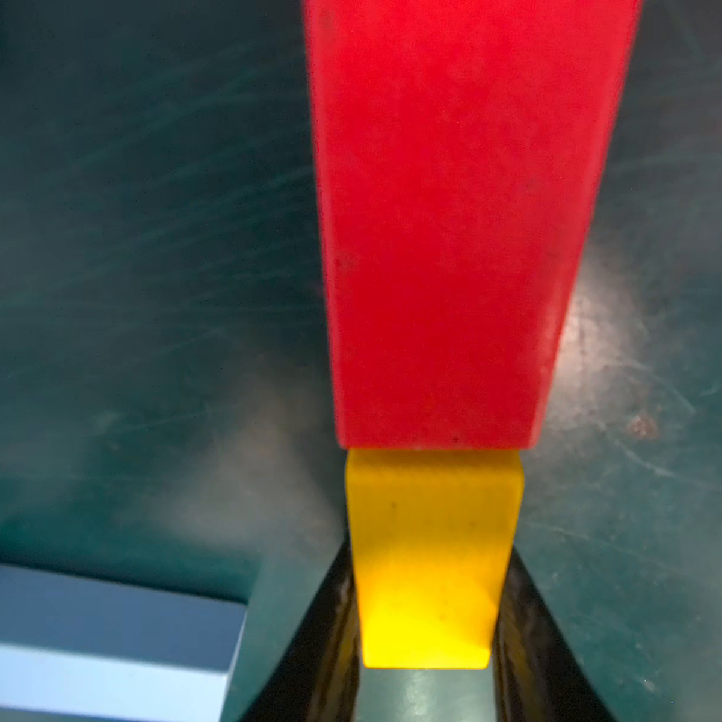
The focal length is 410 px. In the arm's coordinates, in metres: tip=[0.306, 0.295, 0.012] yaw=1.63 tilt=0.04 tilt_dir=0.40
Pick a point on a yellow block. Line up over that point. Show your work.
Yellow block: pixel (428, 549)
Where the gripper would land: (428, 587)
Offset right in the image ~ -0.001 m
Offset up in the image ~ 0.029 m
Image right, in the arm's axes = (cos(yaw), sin(yaw)) = (cos(1.63), sin(1.63)) = (-0.059, 0.998)
Image up, in the arm's axes = (-sin(yaw), cos(yaw)) = (-0.998, -0.059)
Move = offset right * image right + offset up * image up = -0.001 * (-0.059, 0.998) + 0.029 * (-0.998, -0.059) = (-0.029, -0.003) m
Target = tip + move = (0.306, 0.295) + (-0.029, -0.003) = (0.277, 0.292) m
Distance to move = sqrt((-0.029)**2 + (-0.003)**2) = 0.029 m
Already lined up (within 0.02 m)? 0.029 >= 0.02, so no
